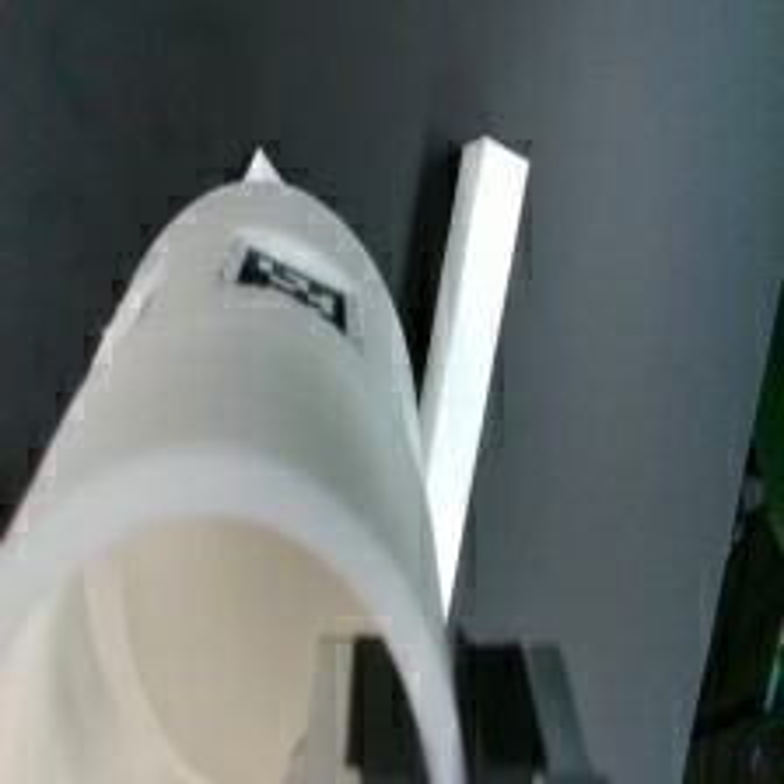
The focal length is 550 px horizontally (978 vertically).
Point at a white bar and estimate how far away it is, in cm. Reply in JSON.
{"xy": [491, 187], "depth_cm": 22.9}
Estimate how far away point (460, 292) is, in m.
0.230
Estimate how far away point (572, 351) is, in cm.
27.6
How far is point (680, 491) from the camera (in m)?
0.295
